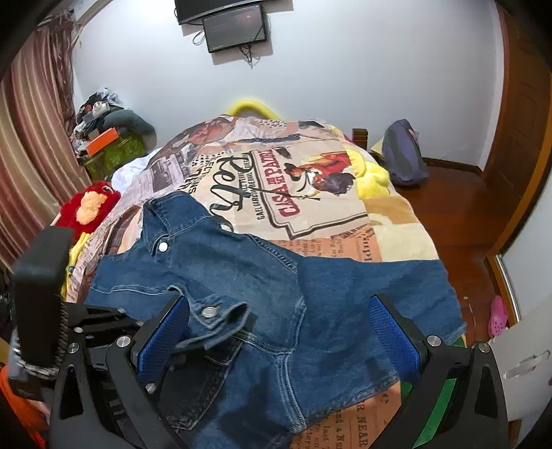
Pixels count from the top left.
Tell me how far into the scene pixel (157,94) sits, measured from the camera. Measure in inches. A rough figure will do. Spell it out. Forty-nine inches.
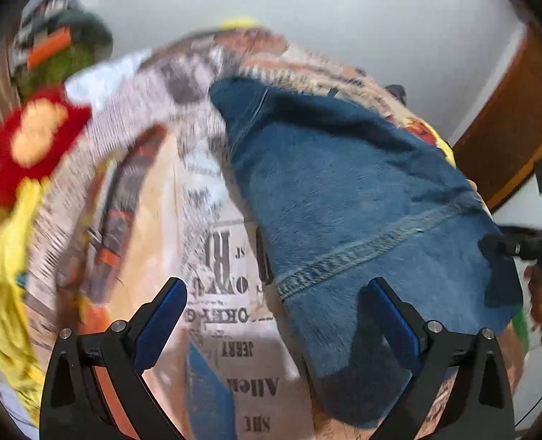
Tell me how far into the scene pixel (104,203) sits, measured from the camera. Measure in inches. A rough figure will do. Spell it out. Eight inches.
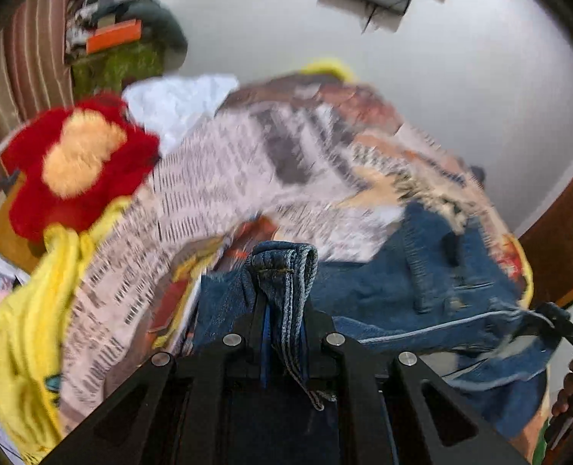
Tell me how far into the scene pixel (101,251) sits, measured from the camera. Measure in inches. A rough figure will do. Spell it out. Seven inches.
